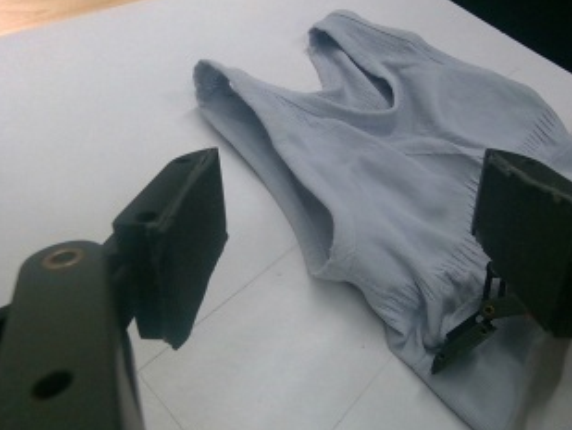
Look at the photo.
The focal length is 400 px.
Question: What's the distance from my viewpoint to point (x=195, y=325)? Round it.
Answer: About 0.23 m.

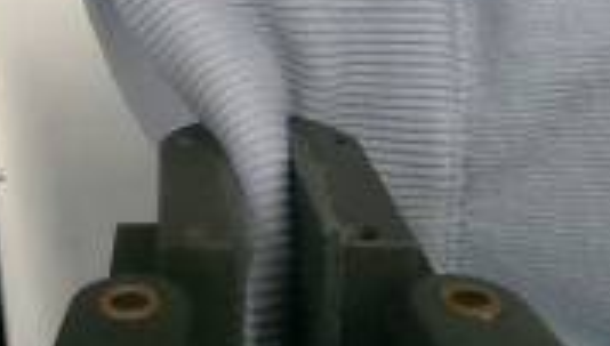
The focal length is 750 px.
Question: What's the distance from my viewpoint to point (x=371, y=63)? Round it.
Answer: About 0.12 m.

